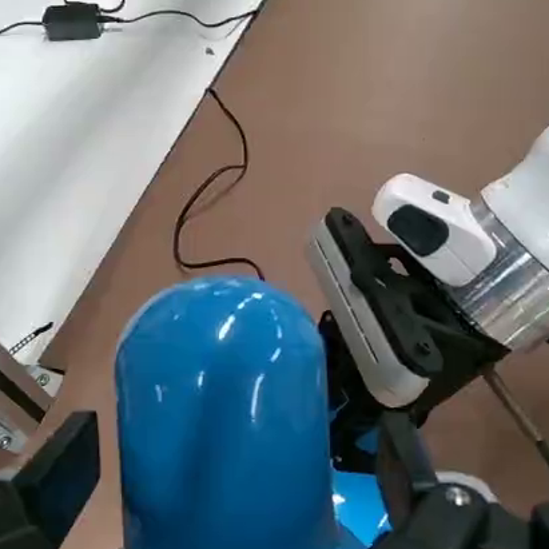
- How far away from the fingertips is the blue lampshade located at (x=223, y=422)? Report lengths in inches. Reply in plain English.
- The Euclidean distance from the gripper fingertips to the blue lampshade located at (x=223, y=422) is 1.5 inches.
